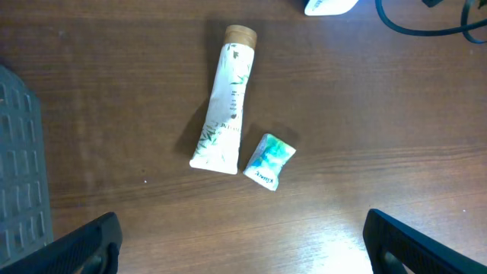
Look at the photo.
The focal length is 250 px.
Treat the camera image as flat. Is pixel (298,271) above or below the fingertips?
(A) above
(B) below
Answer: B
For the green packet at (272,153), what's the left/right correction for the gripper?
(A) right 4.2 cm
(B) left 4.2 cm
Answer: A
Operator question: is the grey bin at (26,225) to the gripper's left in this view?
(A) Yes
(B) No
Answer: A
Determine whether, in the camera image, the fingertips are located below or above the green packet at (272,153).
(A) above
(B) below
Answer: B
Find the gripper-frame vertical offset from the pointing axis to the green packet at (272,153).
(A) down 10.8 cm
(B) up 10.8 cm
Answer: A
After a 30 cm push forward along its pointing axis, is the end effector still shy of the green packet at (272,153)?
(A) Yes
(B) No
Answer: B
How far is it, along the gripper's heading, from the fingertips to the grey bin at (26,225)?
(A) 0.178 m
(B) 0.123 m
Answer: B
